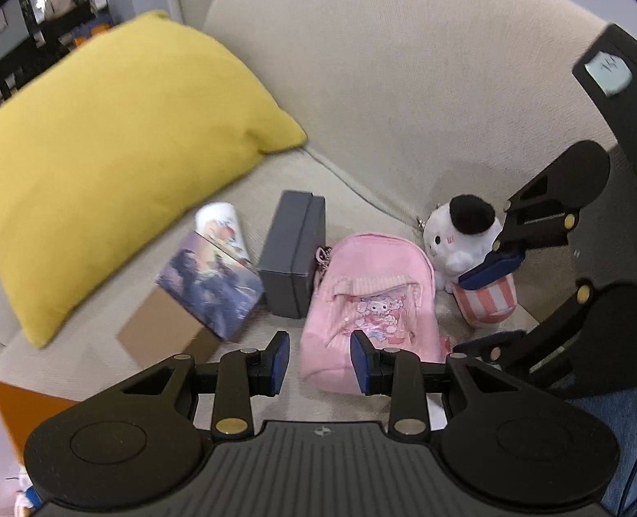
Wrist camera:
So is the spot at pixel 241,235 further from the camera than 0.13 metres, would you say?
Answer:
yes
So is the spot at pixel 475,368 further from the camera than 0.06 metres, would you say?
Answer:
yes
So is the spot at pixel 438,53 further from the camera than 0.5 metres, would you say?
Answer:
no
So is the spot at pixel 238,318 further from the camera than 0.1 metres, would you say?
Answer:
yes
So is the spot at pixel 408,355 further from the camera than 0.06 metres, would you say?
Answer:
yes
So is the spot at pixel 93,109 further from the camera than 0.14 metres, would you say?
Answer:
yes
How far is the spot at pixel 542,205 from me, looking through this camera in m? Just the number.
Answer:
0.133
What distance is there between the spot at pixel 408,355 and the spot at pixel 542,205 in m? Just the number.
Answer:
0.116
